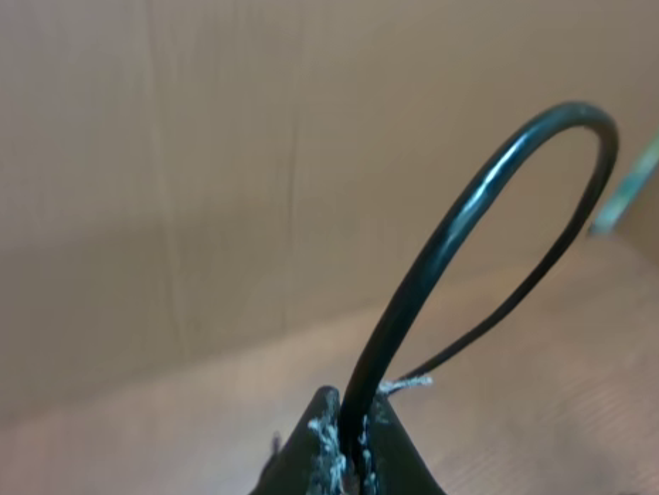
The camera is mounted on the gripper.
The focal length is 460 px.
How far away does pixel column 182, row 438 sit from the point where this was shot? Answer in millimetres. Looks like 567 millimetres.
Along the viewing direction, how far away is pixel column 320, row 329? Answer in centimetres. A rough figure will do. Close to 70 centimetres.
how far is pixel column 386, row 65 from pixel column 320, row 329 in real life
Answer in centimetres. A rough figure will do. ~39 centimetres
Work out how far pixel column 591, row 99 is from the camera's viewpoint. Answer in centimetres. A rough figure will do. I'd estimate 65 centimetres.
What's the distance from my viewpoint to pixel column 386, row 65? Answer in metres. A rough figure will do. Roughly 0.47 metres.
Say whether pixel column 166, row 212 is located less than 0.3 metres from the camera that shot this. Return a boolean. False
